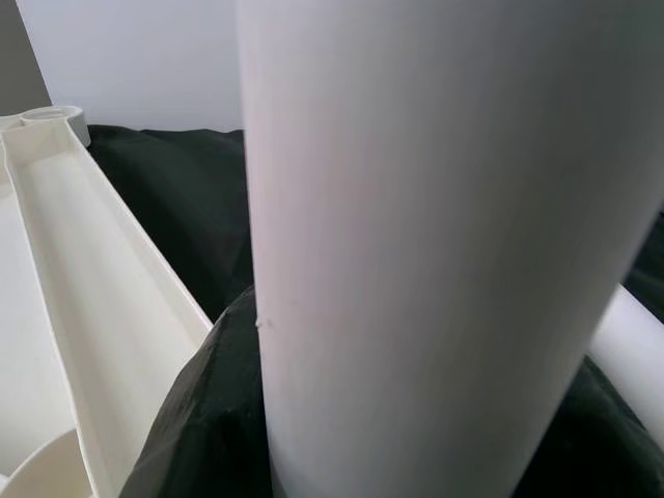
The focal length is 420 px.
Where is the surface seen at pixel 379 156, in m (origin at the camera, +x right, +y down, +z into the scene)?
(0.005, -0.009, 0.045)

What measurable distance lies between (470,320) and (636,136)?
0.027 m

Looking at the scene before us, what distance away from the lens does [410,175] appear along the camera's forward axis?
0.045 meters

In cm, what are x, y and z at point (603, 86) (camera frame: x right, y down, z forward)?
(2.7, -1.6, 4.2)

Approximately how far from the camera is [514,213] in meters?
0.046

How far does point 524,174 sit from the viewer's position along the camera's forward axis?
0.146 feet

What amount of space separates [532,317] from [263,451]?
0.042 meters

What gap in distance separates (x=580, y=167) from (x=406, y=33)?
24 mm

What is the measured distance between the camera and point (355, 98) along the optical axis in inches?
1.70

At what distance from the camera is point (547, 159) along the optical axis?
0.044 m

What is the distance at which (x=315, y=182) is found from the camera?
0.048 metres

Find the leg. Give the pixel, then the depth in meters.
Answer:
[447,238], 0.048 meters

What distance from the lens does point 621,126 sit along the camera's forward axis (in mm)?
44

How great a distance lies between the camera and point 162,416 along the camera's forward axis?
0.204 ft

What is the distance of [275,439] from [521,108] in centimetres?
5.4
